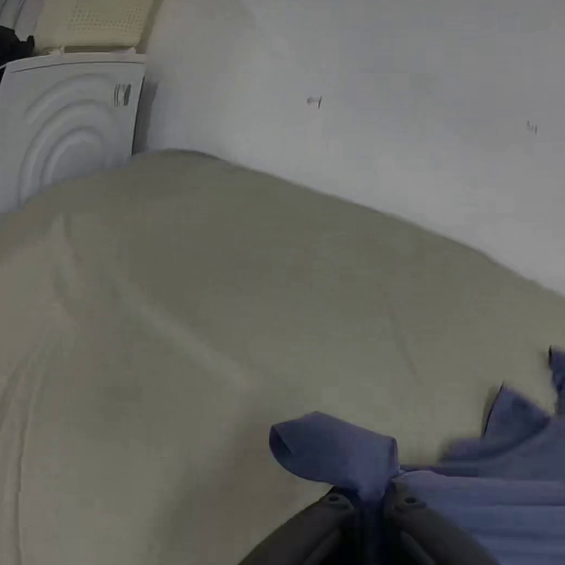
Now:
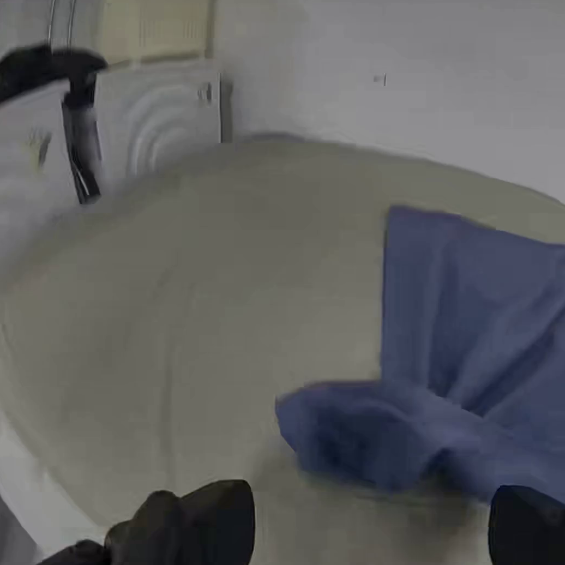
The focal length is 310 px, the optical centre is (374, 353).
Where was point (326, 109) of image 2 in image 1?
[250, 129]
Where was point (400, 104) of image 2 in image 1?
[328, 133]
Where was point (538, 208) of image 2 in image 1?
[463, 277]
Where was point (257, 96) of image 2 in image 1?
[181, 106]
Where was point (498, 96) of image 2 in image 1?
[438, 135]
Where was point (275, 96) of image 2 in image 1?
[198, 108]
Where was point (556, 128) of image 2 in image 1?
[494, 175]
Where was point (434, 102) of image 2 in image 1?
[366, 134]
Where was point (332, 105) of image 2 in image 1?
[257, 125]
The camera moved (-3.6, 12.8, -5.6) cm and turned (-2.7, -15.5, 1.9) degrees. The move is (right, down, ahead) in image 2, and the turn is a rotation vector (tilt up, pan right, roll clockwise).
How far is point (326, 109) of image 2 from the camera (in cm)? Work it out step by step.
Match in image 1: (250, 129)
Lens distortion: too large to triangulate
Estimated depth ≈ 88.7 cm
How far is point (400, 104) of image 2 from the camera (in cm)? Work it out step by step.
Match in image 1: (328, 133)
Lens distortion: too large to triangulate
Estimated depth ≈ 82.6 cm
